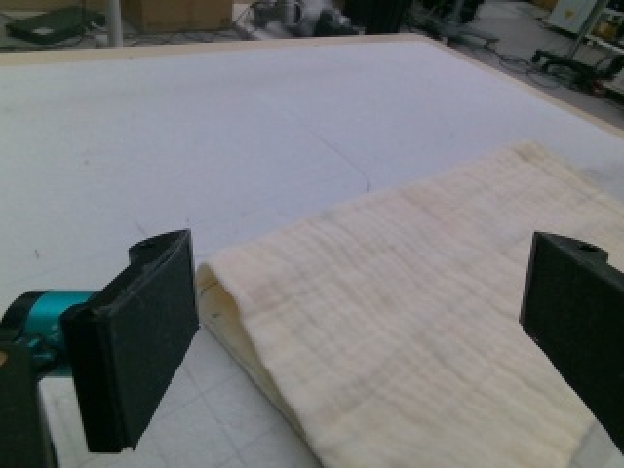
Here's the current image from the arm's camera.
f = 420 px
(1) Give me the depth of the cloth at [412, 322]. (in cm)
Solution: 19.0 cm
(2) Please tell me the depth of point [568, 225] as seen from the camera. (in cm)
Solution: 27.8 cm
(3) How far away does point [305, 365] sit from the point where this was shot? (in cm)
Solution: 15.8 cm
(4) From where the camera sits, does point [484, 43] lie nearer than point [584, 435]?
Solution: no
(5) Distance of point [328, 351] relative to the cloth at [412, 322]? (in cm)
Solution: 4.6 cm
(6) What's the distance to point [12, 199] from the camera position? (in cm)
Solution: 20.2 cm
